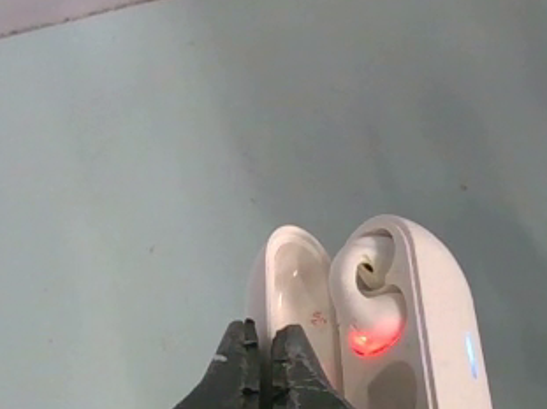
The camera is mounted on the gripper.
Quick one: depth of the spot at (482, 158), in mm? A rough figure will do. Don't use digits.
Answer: Five hundred thirty-eight millimetres
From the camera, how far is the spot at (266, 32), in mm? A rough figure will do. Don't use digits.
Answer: Six hundred six millimetres
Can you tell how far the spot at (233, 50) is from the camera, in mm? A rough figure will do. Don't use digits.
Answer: Five hundred ninety-five millimetres
